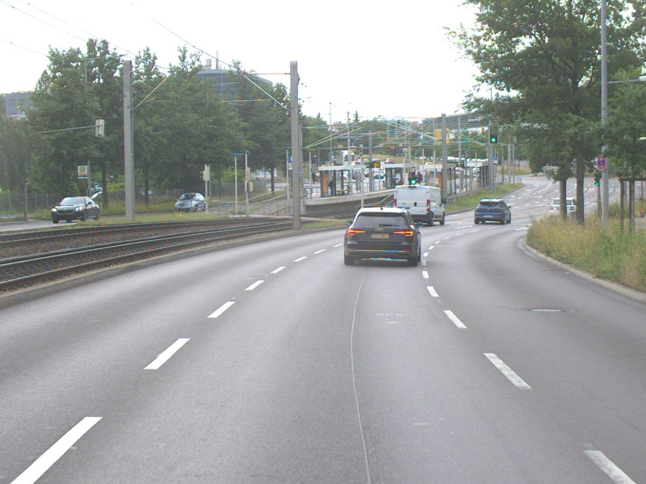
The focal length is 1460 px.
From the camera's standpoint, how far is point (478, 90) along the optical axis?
47.8 m

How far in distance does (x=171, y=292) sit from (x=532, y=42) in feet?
96.9

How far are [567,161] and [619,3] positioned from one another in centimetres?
1757

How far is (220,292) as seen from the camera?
78.4 feet

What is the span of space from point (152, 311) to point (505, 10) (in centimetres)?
3150

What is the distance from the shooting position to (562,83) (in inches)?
1823

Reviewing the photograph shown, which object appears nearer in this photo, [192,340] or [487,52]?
[192,340]

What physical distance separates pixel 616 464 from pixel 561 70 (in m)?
42.3

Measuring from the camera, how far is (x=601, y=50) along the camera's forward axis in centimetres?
4559

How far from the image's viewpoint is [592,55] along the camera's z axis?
47061mm

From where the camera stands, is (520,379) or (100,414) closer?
(100,414)

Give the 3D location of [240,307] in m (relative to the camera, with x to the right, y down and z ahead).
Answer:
(-1.19, 0.93, 21.12)

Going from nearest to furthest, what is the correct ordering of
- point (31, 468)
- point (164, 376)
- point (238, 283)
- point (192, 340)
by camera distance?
1. point (31, 468)
2. point (164, 376)
3. point (192, 340)
4. point (238, 283)

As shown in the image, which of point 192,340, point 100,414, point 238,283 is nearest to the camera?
point 100,414

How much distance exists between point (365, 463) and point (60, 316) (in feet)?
35.1

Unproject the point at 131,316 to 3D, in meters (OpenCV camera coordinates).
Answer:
(-2.49, 0.97, 19.02)

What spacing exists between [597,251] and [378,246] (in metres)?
5.02

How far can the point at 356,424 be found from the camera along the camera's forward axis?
10.3m

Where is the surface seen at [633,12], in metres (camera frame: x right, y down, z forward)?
(9.64, -7.09, 45.09)

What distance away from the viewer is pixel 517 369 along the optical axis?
13779 mm

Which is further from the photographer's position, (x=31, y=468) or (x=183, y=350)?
(x=183, y=350)

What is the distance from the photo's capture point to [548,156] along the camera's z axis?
6292 centimetres

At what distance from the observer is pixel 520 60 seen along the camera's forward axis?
4656cm
